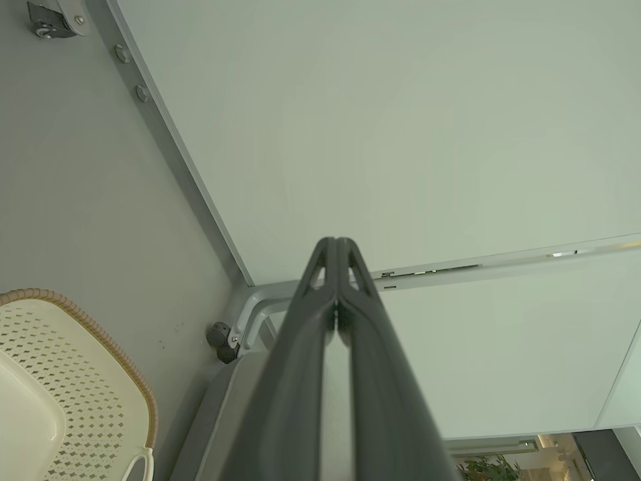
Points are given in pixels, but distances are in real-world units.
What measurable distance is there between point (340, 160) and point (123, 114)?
470 millimetres

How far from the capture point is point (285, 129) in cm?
70.7

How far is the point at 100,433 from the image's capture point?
471mm

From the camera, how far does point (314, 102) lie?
0.67m

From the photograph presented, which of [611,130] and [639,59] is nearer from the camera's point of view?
[639,59]

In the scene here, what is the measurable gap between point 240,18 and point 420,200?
535 mm

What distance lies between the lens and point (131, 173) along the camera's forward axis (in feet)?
2.23

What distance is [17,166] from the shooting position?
465 mm

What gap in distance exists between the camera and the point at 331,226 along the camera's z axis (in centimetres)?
84.0

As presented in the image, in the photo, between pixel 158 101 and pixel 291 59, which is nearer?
pixel 291 59

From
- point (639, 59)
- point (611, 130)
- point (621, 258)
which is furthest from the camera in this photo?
point (621, 258)

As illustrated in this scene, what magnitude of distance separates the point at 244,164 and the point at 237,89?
0.541ft

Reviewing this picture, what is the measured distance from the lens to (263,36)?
607 millimetres

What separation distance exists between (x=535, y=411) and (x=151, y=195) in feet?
4.89

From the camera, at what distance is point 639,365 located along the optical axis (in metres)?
1.02

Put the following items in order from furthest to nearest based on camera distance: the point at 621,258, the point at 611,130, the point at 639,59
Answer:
1. the point at 621,258
2. the point at 611,130
3. the point at 639,59

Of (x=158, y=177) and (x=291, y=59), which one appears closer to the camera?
(x=291, y=59)

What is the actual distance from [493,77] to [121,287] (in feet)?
2.66

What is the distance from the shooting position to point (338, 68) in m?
0.63

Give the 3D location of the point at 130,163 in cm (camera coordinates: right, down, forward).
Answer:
(-39.6, -16.2, 68.1)

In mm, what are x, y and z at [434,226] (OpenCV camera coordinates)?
(285, -34, 814)

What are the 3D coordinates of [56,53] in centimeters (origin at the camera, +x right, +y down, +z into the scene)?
(-45.5, -32.2, 54.0)

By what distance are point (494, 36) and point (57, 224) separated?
81.1cm
